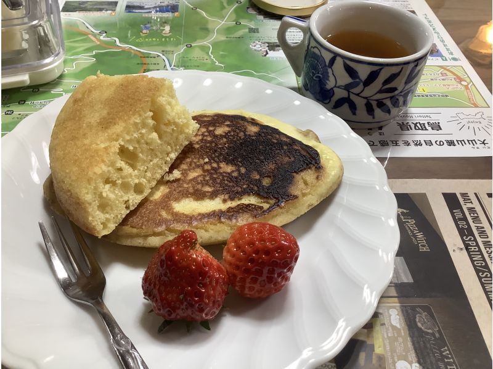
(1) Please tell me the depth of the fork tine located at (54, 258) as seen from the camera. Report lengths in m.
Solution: ~0.226m.
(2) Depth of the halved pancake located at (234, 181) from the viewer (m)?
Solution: ~0.254m.
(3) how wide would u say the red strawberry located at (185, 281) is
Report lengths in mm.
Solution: ~35mm.
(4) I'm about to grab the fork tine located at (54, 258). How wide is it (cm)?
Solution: ~0.4cm.
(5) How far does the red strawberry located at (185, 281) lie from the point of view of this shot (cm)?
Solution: ~20.4cm.
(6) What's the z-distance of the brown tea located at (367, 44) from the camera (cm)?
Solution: ~32.7cm.
